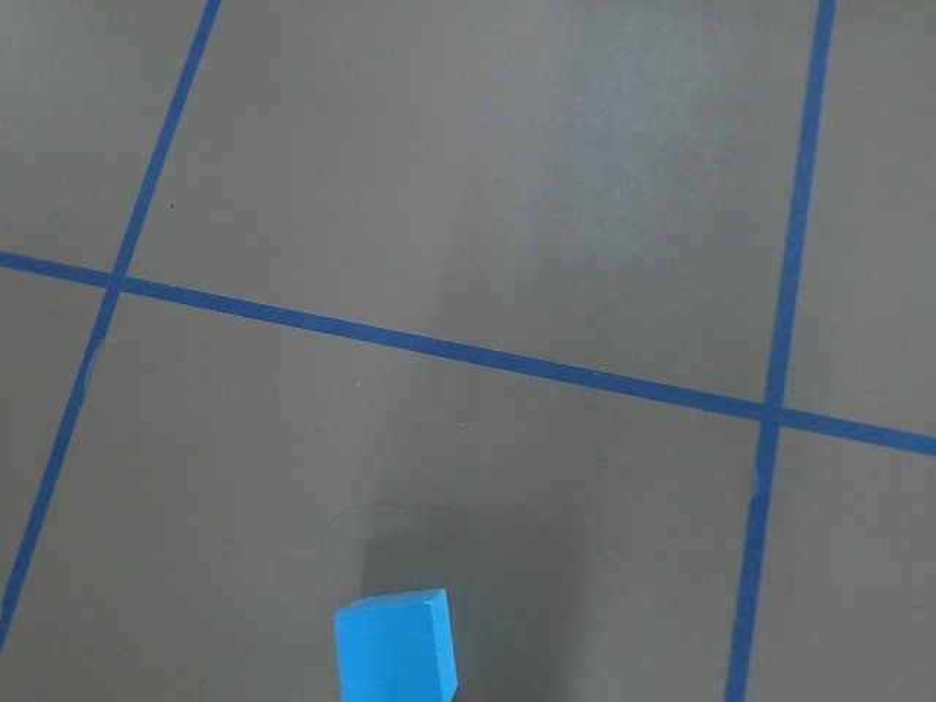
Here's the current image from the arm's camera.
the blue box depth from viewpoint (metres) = 0.310
